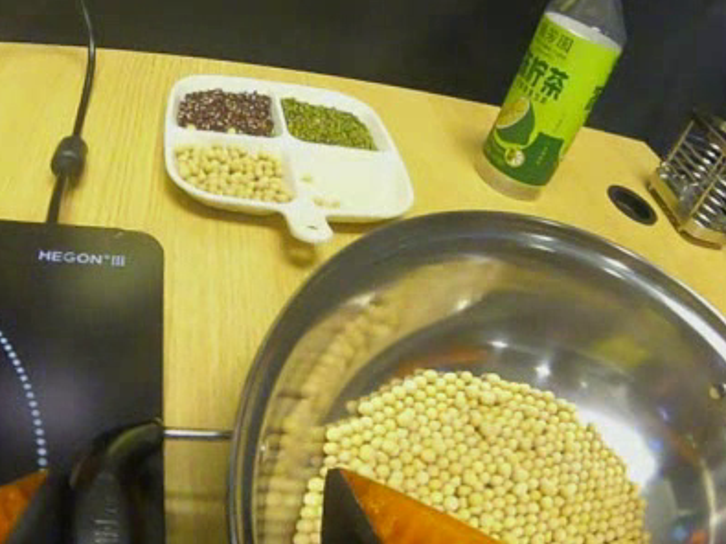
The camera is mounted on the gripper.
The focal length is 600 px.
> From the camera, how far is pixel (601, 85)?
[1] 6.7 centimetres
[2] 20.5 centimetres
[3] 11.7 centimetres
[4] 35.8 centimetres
4
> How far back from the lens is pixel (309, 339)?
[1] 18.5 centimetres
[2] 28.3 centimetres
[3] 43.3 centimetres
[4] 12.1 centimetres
1
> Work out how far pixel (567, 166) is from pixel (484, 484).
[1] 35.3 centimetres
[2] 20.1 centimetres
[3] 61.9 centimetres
1
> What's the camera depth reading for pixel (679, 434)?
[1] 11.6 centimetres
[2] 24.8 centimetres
2
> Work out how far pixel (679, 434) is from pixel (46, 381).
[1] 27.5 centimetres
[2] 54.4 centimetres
1
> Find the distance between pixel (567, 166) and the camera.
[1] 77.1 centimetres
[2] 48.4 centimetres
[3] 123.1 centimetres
2
